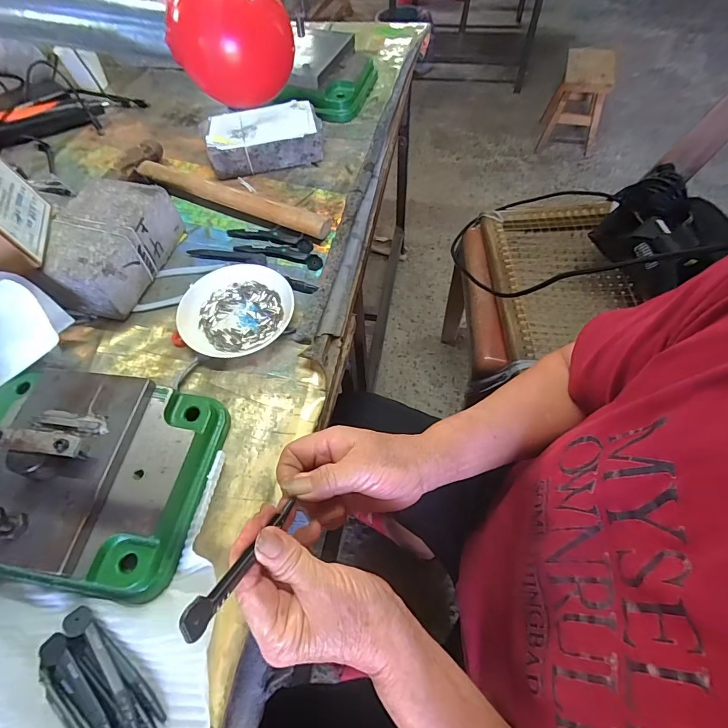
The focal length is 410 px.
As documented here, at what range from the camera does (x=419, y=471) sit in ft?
0.947

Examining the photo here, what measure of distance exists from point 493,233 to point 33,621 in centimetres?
70.4

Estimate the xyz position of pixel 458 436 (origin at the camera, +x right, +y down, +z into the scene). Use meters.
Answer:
(0.073, 0.056, 0.312)

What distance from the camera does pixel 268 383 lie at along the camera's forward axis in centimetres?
39.3

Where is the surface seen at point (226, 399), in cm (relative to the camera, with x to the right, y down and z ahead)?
(-13.1, 3.4, 38.9)

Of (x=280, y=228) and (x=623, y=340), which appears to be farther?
(x=280, y=228)

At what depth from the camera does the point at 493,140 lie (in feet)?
4.496

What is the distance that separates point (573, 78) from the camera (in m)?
1.140

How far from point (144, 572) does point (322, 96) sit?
0.634m

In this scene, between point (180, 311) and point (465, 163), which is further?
point (465, 163)

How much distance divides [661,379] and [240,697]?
338 mm

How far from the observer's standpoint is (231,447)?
0.366m

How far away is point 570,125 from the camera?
127.6cm

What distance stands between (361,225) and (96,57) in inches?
23.01

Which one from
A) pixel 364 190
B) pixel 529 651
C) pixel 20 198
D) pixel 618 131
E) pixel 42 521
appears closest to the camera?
pixel 529 651

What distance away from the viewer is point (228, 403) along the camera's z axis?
386 mm

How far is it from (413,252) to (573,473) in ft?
3.340

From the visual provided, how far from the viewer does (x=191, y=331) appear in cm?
42.7

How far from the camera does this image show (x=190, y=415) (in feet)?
1.157

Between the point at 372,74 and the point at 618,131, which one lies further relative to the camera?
the point at 618,131

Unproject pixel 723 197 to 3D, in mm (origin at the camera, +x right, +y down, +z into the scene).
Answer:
(1009, -467, 1139)

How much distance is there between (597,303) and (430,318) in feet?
1.606

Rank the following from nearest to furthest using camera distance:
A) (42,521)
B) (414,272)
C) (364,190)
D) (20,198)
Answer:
(42,521) < (20,198) < (364,190) < (414,272)
